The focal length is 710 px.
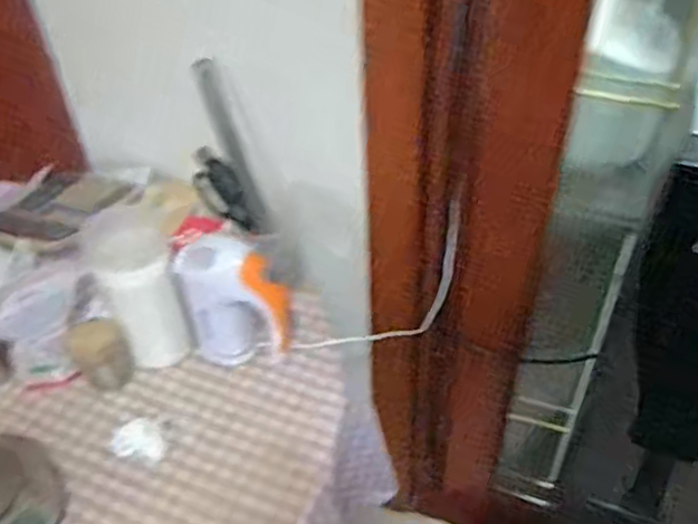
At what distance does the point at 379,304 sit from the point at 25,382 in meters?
0.501

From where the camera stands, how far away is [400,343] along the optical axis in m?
1.214

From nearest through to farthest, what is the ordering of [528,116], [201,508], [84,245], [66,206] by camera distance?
1. [201,508]
2. [84,245]
3. [528,116]
4. [66,206]

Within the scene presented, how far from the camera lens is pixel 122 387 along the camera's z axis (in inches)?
35.26

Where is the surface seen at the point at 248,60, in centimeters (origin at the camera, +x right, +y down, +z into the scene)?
(-12.8, -25.1, 95.8)

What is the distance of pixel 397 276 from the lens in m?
1.056

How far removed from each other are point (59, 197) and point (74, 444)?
0.408m

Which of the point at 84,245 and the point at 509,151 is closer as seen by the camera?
the point at 84,245

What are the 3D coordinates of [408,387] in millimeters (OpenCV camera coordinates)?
(105, 226, 1235)

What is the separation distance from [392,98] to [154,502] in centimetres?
56.8

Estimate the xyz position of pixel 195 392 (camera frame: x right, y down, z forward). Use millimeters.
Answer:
(-193, 169, 888)

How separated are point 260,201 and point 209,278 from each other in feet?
0.761

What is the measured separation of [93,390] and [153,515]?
20.4 centimetres

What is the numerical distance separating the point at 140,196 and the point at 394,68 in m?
0.408

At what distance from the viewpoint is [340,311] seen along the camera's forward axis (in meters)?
1.111

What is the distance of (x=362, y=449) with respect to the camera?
3.144 feet

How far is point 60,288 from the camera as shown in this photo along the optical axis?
0.853 meters

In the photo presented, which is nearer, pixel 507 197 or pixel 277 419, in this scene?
pixel 277 419

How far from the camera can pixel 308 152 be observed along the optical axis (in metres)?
1.040

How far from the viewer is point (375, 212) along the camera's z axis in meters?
1.014

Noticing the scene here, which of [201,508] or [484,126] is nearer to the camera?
[201,508]

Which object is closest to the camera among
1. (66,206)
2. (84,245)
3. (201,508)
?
(201,508)

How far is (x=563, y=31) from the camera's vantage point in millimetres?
860
